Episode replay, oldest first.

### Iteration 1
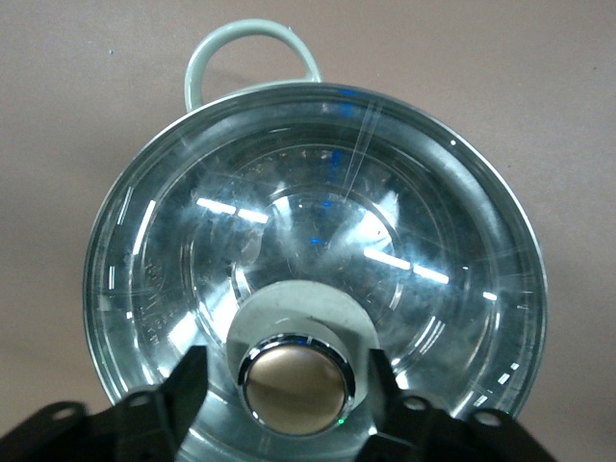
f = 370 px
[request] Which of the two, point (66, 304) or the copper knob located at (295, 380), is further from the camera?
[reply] Point (66, 304)
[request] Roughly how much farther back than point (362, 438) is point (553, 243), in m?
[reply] 0.112 meters
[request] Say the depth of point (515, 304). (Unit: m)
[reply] 0.189 meters
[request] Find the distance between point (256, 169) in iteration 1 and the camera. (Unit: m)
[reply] 0.210 meters

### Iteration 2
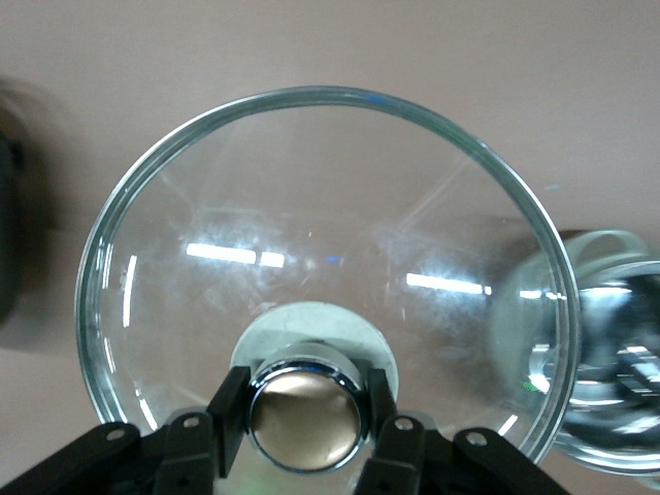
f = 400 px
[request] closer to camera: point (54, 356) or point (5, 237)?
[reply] Point (5, 237)
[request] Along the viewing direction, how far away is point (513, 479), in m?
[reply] 0.091 meters
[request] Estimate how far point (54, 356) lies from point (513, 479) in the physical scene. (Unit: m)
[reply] 0.738 meters
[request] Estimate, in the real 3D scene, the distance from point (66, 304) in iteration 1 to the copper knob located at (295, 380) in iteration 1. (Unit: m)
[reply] 0.314 meters
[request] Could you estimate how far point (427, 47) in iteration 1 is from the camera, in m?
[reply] 0.288 meters
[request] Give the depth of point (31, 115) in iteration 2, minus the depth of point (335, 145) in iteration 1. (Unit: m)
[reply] 0.351 meters
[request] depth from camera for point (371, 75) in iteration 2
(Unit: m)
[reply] 0.489 meters
